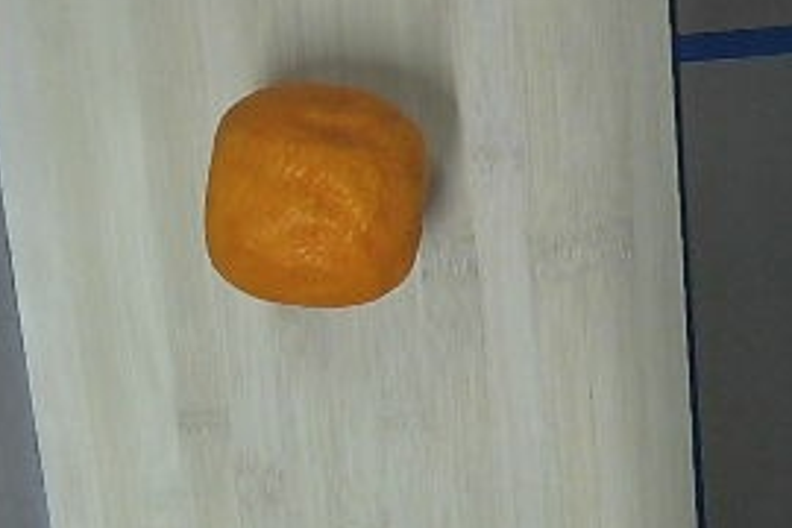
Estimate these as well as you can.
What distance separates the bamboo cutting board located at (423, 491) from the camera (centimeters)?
about 50.1 cm
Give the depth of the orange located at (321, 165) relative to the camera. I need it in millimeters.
about 421 mm
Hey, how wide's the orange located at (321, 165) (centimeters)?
about 6.8 cm
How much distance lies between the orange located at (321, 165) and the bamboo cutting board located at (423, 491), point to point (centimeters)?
about 14.5 cm
